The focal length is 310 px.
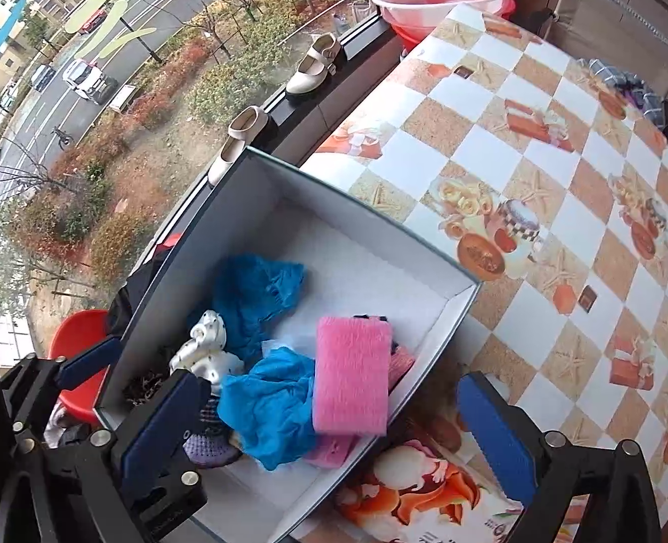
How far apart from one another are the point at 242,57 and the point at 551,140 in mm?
1682

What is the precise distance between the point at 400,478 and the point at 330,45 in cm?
96.4

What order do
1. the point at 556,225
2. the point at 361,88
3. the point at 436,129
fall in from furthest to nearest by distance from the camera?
the point at 361,88
the point at 436,129
the point at 556,225

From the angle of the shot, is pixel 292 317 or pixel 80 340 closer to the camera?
pixel 292 317

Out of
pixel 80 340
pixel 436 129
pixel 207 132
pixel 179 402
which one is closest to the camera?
pixel 179 402

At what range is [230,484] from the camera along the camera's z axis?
0.252 meters

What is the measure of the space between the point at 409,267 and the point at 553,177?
0.687 ft

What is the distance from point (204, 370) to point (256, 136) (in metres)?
0.668

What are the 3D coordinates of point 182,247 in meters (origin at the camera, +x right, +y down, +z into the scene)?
(-0.121, -0.020, 0.227)

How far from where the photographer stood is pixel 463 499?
6.99 inches

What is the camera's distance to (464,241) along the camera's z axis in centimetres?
28.3

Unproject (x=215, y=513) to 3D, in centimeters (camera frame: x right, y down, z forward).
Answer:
(-10.4, 21.3, 19.8)

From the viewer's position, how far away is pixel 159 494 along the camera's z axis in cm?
8.4

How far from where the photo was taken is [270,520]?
22.9cm

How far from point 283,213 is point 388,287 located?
132 millimetres

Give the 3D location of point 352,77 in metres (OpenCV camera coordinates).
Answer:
(0.064, -0.632, 0.866)

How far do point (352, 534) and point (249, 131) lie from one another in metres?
0.808

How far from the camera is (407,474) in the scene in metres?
0.191

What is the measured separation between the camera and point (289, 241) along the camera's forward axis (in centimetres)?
31.0

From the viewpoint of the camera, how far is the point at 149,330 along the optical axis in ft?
0.789

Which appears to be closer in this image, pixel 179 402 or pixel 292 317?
pixel 179 402

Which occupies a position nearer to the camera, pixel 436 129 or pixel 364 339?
pixel 364 339

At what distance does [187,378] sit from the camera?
0.098 metres
